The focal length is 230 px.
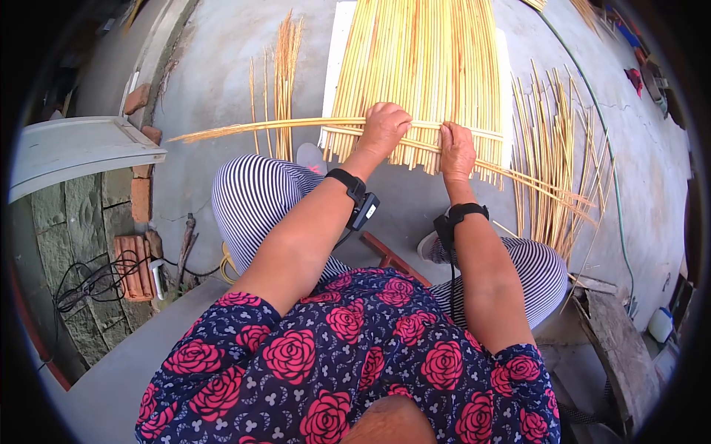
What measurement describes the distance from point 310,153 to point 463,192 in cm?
45.8

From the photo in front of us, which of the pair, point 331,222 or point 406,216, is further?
point 406,216

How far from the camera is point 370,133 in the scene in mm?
370

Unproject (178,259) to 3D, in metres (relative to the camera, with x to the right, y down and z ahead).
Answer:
(-0.810, 0.132, 0.815)

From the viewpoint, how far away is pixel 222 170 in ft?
0.938

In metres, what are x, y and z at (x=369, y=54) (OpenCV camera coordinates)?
(0.030, -0.376, 0.378)

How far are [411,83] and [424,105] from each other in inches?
2.26

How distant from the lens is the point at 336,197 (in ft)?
1.050

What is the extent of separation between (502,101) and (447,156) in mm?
228

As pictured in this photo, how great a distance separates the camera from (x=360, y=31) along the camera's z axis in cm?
36.2

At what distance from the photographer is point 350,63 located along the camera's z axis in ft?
1.281

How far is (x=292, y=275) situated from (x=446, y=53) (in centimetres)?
53.2

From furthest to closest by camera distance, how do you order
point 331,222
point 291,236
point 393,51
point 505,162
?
point 505,162, point 393,51, point 331,222, point 291,236

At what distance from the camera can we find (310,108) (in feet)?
2.080

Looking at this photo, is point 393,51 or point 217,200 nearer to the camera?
point 217,200

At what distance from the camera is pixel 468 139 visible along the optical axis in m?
0.364

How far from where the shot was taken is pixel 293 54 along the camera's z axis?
1.891ft

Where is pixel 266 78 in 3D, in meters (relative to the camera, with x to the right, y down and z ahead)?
(-0.305, -0.525, 0.611)

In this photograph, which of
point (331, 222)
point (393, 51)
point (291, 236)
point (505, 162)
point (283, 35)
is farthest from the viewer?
point (283, 35)

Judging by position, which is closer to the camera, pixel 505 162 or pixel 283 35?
pixel 505 162

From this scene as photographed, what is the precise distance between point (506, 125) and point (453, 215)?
0.281m

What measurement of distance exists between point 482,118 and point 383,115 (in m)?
0.234

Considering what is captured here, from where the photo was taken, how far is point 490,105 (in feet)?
1.265
